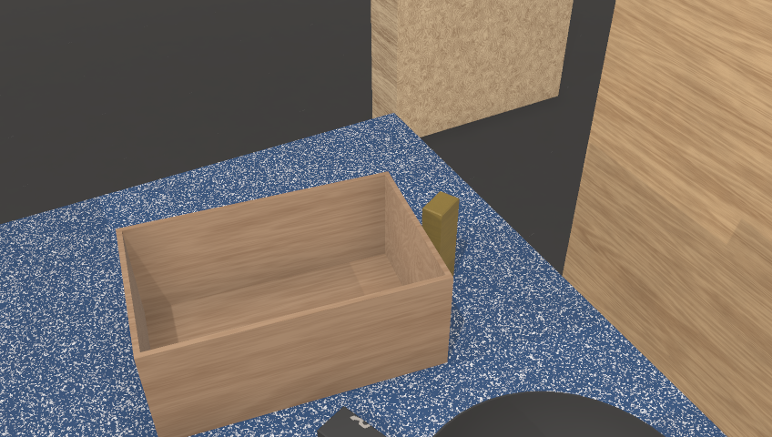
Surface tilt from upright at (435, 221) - 0°
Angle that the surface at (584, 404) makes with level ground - 86°
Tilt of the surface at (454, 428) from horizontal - 83°
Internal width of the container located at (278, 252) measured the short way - 0.117 m
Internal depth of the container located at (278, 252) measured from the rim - 0.080 m
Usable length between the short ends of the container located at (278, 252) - 0.194 m
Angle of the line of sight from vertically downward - 51°
